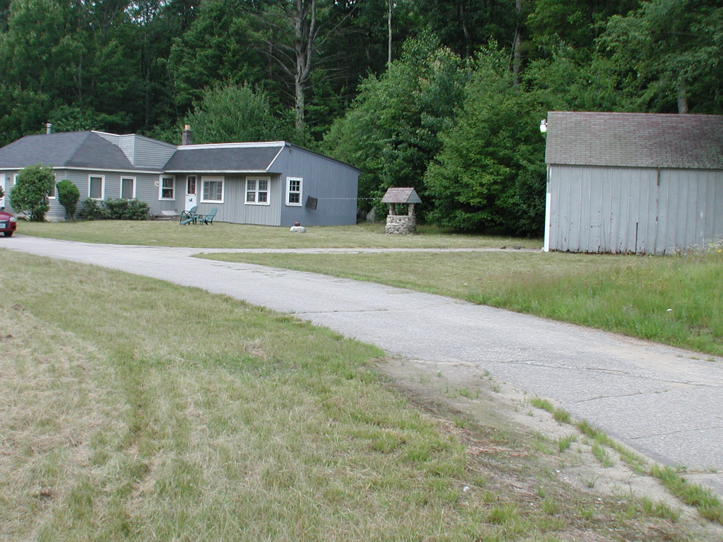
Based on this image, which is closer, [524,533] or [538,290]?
[524,533]

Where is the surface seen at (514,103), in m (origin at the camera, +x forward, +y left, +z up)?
(29.64, -6.42, 7.04)

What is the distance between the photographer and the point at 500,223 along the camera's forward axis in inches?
1188

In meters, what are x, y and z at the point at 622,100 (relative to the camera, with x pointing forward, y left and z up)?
(30.97, -11.43, 7.48)

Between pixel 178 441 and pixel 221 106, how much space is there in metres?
44.0

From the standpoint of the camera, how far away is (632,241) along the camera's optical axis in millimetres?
22230

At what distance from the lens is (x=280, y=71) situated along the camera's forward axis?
58.5 meters

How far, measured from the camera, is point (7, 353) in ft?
21.9

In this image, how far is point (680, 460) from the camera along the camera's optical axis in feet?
15.0

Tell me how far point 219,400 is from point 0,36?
57651mm

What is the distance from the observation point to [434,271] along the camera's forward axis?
15.4 m

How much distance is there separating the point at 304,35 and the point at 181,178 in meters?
19.4

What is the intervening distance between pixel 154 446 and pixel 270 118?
44814mm

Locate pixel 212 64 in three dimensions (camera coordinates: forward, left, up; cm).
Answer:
(5437, 1152, 1596)

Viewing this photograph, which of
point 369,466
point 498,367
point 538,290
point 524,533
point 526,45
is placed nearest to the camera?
point 524,533

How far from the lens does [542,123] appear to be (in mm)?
23771

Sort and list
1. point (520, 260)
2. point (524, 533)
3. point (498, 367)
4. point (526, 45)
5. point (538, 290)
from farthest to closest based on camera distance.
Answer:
point (526, 45) → point (520, 260) → point (538, 290) → point (498, 367) → point (524, 533)

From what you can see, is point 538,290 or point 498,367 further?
point 538,290

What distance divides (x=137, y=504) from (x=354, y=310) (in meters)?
6.51

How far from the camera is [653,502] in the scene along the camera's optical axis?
3.89m

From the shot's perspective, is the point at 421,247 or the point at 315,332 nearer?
the point at 315,332

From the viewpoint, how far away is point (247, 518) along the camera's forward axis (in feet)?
11.5

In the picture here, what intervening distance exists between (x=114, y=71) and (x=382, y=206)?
33.1 m
